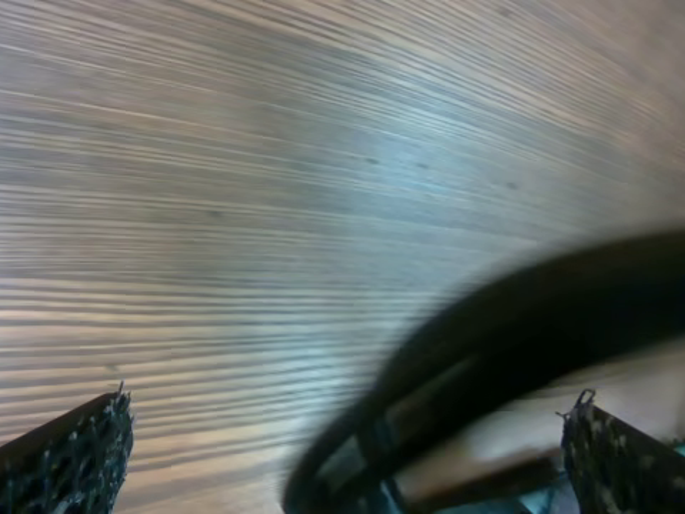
1. Please compare pixel (565, 486) and pixel (23, 410) and say which is nearer to the camera.
Pixel (23, 410)
2. Distance between pixel (321, 63) and pixel (565, 486) please
In cm, please. A rough figure will do. Spell it out.
Fifty-four centimetres
3. Ranking pixel (320, 199) and pixel (627, 49) by distance from the camera, which comes out farther?
Pixel (627, 49)
4. Find the depth of pixel (196, 273). In cm, please. A rough figure will do. Spell it out.
Twenty-three centimetres
5. For this image, determine the depth of pixel (321, 63). In cm, please. A rough figure will do. Spell it out.
Twenty-two centimetres
6. For this image, determine the depth of pixel (116, 447). In cm, please. A rough figure will do. Spell it out.
Nine centimetres
7. Please compute the straight-line distance between pixel (627, 49) and pixel (23, 410). In cm, please. A rough figure will do. Spell it out.
Forty-two centimetres
